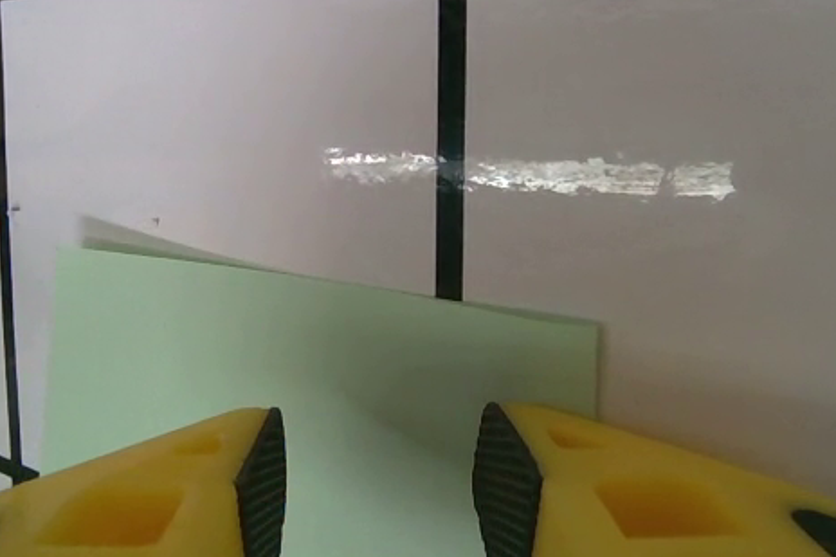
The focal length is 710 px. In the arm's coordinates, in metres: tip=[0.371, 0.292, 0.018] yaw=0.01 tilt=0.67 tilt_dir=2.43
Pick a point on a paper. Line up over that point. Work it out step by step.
Paper: at (319, 334)
Where the gripper would land: (413, 423)
Error right in the picture ≈ -0.015 m
Error up in the picture ≈ 0.011 m
Picture right, in the arm's axes = (cos(yaw), sin(yaw)) = (cos(0.01), sin(0.01)) = (1.000, 0.010)
Picture up, in the arm's axes = (-sin(yaw), cos(yaw)) = (-0.010, 1.000)
Move = error right · picture right + error up · picture up = -0.015 · (1.000, 0.010) + 0.011 · (-0.010, 1.000) = (-0.015, 0.011) m
New position = tip + move = (0.371, 0.292) + (-0.015, 0.011) = (0.356, 0.303) m
Length of the move = √((-0.015)² + 0.011²) = 0.019 m
Lined up before the move (within 0.02 m)? 0.019 < 0.02, so yes
